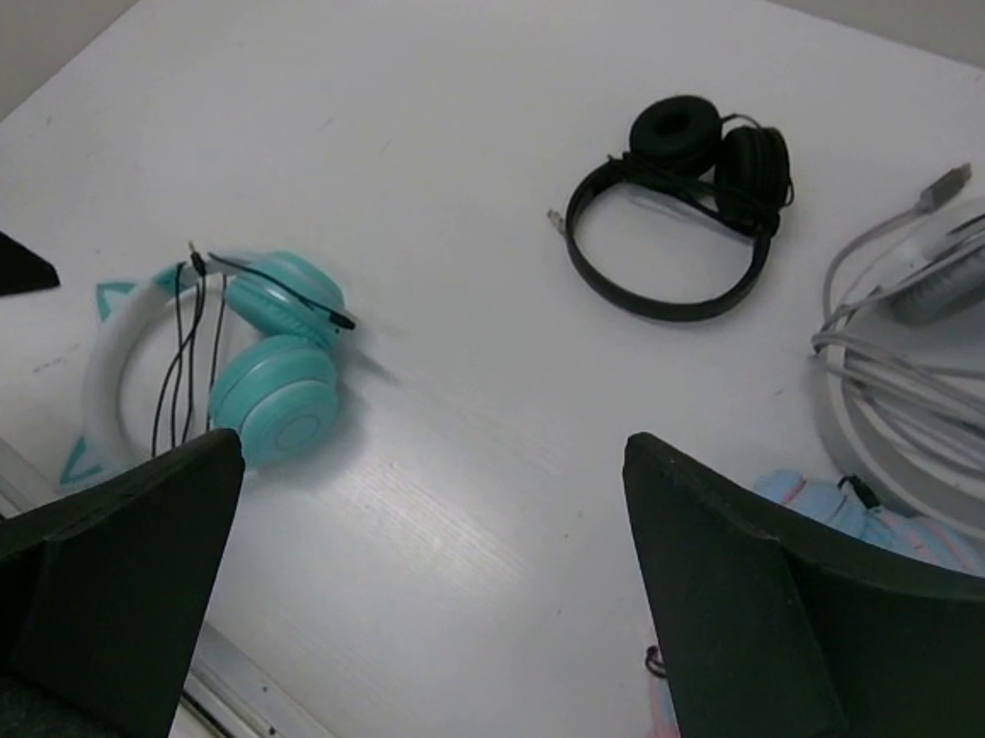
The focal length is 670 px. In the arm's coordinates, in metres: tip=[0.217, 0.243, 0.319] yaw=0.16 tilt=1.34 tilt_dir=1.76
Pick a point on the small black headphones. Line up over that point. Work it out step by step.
Small black headphones: at (751, 165)
Going straight down, the gripper lands at: (517, 607)
Offset right in the picture ≈ 0.176 m
Offset up in the picture ≈ 0.279 m
Picture right, in the arm's axes = (cos(yaw), sin(yaw)) = (cos(0.16), sin(0.16)) = (0.987, 0.159)
Picture up, in the arm's axes = (-sin(yaw), cos(yaw)) = (-0.159, 0.987)
Move = offset right * picture right + offset up * picture up = 0.176 * (0.987, 0.159) + 0.279 * (-0.159, 0.987) = (0.129, 0.303) m
Goal = tip + move = (0.217, 0.243) + (0.129, 0.303) = (0.346, 0.546) m
Length of the move = sqrt(0.129^2 + 0.303^2) = 0.329 m
Lined up to begin with (within 0.02 m)? 0.329 >= 0.02, so no
